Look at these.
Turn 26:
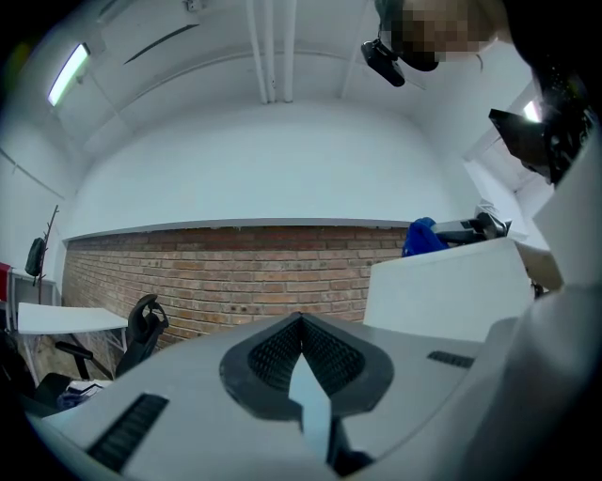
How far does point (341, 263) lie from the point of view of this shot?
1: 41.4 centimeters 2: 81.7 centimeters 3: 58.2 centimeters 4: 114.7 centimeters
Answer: 2
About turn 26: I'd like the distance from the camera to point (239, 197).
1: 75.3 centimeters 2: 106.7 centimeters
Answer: 1
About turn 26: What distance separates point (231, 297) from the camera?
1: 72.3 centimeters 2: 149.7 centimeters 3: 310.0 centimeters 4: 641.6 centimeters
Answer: 1
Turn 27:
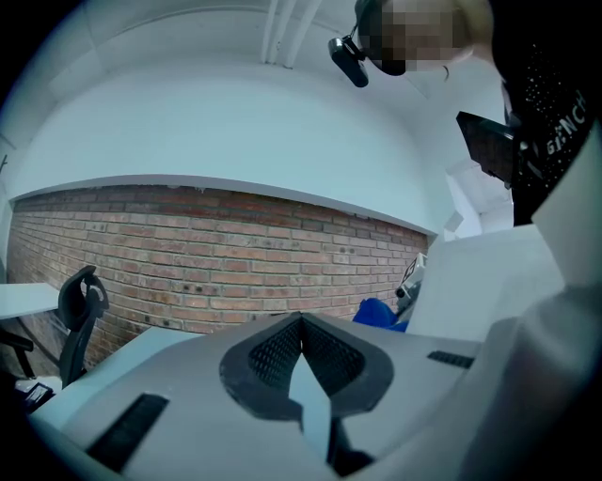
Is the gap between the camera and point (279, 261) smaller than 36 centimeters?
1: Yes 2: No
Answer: 2
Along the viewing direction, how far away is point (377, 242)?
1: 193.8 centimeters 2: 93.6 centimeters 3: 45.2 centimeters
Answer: 2
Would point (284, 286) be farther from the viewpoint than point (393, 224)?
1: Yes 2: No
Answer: 2
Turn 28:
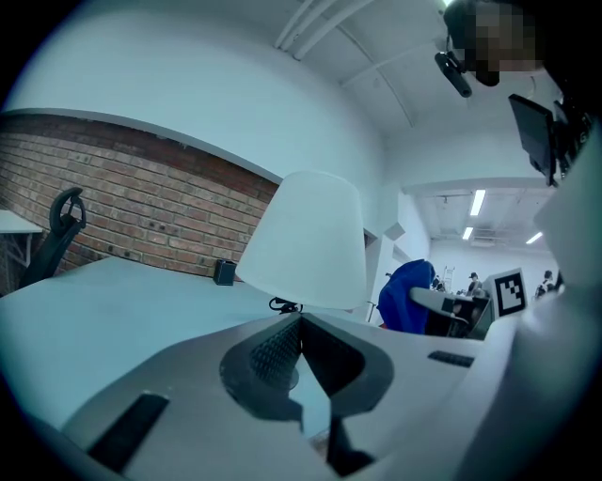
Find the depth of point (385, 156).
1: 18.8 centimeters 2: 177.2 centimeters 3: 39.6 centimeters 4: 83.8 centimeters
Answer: 2
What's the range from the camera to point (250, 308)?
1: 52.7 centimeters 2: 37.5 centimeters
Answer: 1
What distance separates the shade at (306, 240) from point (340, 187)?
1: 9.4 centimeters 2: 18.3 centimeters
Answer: 1
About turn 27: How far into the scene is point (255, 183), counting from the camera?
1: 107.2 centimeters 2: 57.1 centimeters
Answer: 2
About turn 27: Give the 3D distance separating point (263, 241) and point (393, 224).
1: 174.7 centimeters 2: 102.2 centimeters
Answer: 2
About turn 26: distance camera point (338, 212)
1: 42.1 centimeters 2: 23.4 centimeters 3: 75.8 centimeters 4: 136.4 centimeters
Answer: 3
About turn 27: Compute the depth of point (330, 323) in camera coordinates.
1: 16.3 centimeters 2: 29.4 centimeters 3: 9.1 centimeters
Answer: 3
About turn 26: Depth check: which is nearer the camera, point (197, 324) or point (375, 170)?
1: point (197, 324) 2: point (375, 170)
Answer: 1
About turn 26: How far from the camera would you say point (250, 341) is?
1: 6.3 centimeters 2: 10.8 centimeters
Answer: 1
